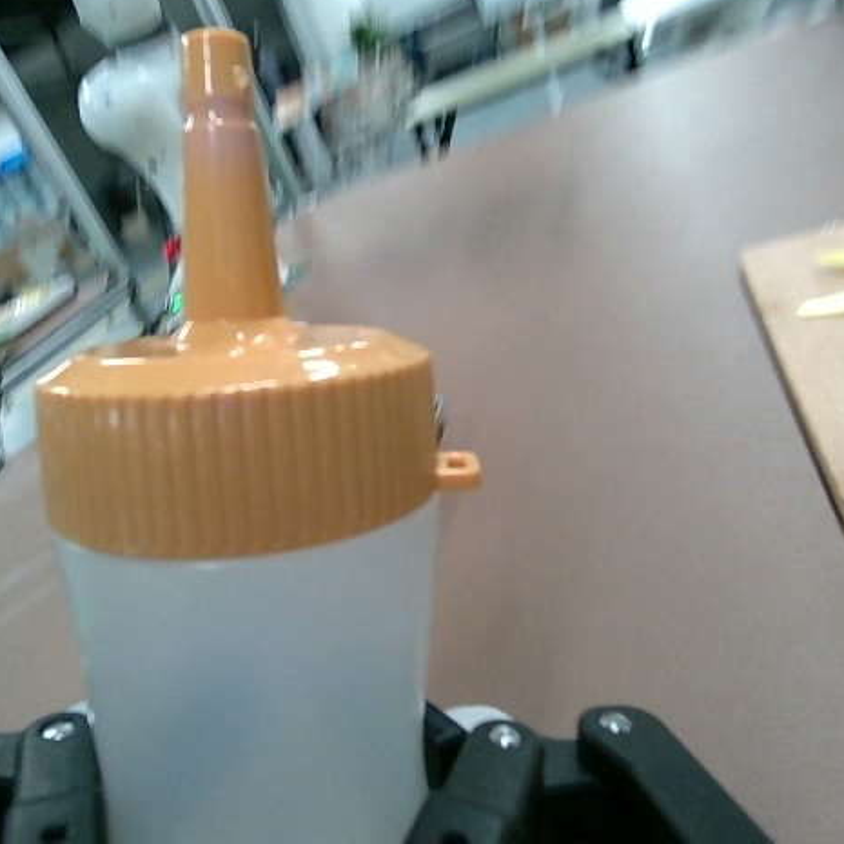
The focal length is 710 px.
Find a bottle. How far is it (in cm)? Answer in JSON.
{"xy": [245, 471], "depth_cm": 7.5}
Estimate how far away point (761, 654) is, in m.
0.302
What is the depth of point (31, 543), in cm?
70.8
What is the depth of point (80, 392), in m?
0.079
